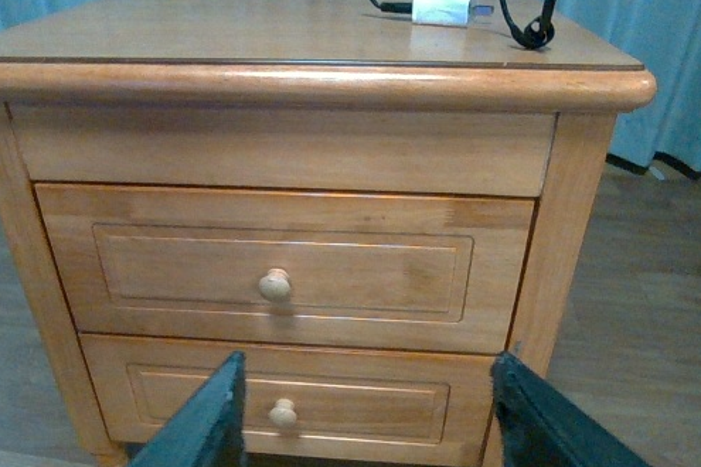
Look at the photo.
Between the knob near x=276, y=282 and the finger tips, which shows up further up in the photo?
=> The knob near x=276, y=282 is further up in the photo.
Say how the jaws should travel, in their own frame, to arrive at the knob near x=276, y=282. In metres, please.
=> Move 0.037 metres to the left, 0.170 metres down and 0.274 metres forward.
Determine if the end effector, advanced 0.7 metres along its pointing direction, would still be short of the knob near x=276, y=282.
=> No
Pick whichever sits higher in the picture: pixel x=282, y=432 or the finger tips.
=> In the picture, the finger tips appear higher than pixel x=282, y=432.
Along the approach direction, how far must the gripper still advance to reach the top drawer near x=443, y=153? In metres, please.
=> The top drawer near x=443, y=153: 0.276 metres.
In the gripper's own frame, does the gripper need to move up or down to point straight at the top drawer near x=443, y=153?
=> The gripper should go down.
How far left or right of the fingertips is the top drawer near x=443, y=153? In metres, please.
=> Probably 0.077 metres to the right.
